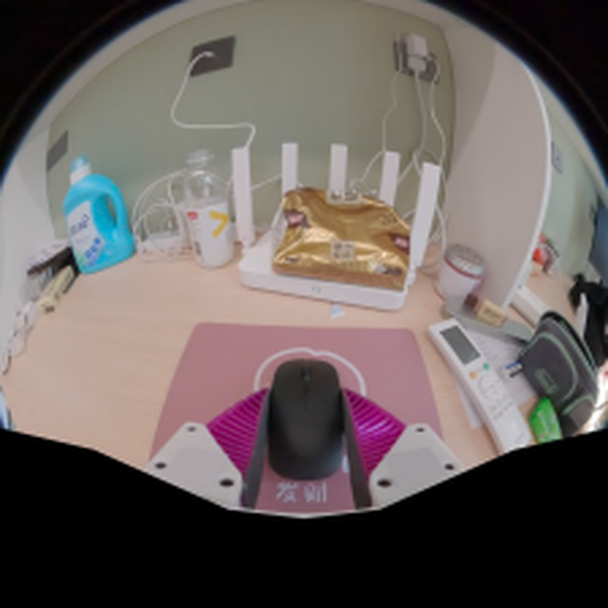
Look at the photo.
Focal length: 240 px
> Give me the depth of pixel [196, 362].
Depth: 22.5 cm.
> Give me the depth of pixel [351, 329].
Depth: 26.5 cm.
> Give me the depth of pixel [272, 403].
Depth: 14.0 cm.
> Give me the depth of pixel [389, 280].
Depth: 25.5 cm.
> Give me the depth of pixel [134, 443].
Depth: 14.5 cm.
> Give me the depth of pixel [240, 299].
Depth: 30.3 cm.
